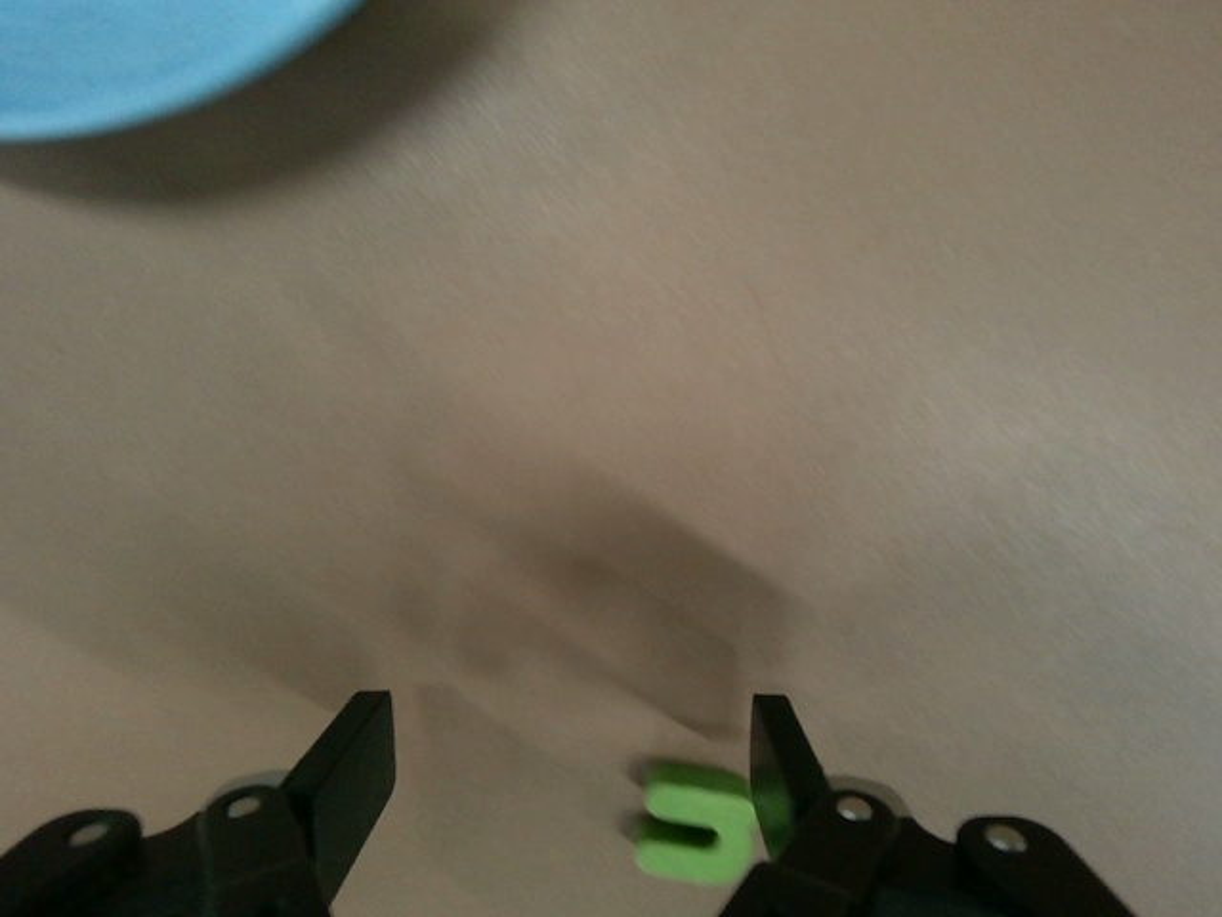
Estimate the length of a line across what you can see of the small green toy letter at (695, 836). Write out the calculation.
Real size ≈ 2.6 cm
Edge pixels: (689, 882), (706, 767)
Size in the image = √((706 - 689)² + (882 - 767)²) = 116 px
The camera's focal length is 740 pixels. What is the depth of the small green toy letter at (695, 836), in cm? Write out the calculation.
Depth = focal length · real size / size in the image = 740 · 2.6 / 116 = 16.6 cm
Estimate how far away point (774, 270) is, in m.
0.14
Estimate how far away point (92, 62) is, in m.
0.13
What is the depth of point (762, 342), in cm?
14.5
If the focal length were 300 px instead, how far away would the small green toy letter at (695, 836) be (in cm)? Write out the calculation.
Depth = focal length · real size / size in the image = 300 · 2.6 / 116 = 6.7 cm
